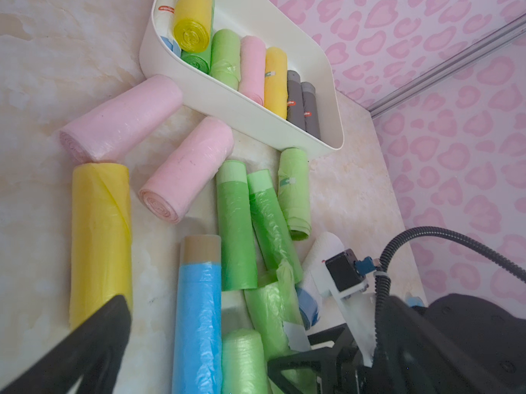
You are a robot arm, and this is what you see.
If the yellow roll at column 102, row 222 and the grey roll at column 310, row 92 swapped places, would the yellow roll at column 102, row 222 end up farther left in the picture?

no

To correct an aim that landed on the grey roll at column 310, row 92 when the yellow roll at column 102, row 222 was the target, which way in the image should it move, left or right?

left

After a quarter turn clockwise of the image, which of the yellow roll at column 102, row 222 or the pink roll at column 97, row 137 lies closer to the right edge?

the pink roll

